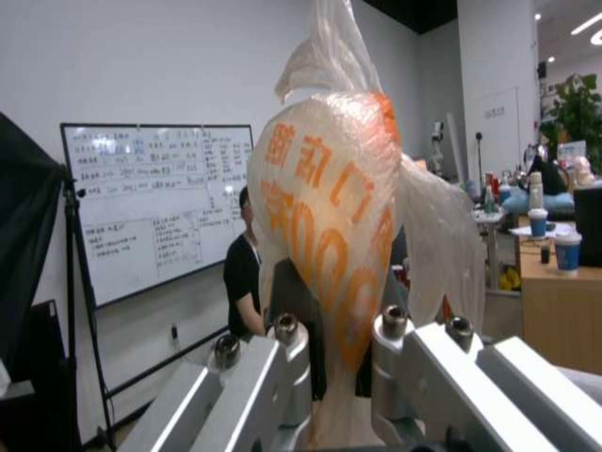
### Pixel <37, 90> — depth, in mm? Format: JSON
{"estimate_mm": 1937}

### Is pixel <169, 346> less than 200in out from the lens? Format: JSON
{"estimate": true}

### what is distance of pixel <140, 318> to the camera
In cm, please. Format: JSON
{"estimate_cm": 243.4}

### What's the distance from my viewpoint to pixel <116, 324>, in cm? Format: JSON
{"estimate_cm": 230.3}

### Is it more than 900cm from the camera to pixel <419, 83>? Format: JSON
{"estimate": false}

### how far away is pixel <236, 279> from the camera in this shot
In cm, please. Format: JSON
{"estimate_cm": 183.4}

